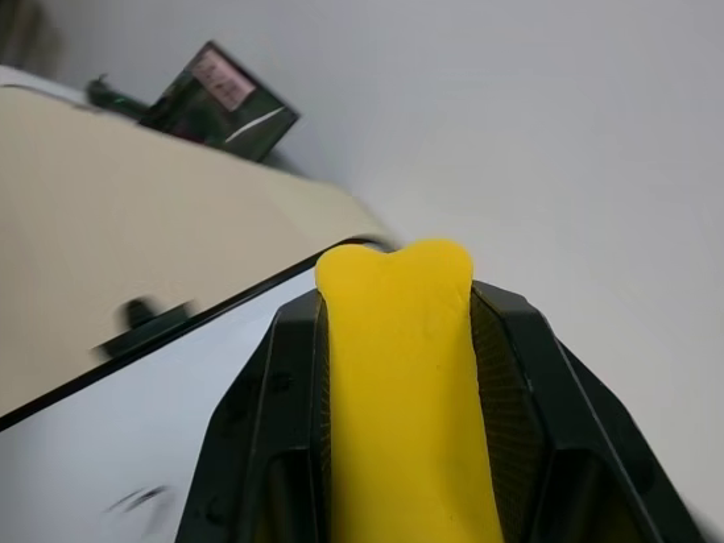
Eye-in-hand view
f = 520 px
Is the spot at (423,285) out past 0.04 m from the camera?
Yes
